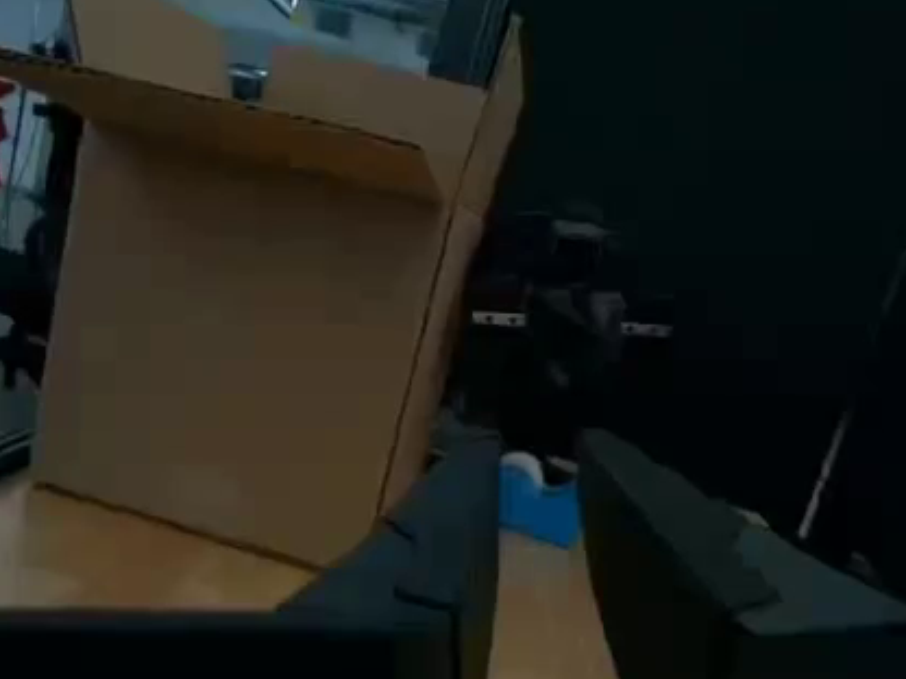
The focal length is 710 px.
1. Which way, and how far, should the hand shift sideways to be centered on the box at <277, 220>? A rough figure will do. Use a full sentence.
The left/right displacement of the box at <277, 220> relative to the tool tip is 0.14 metres to the left.
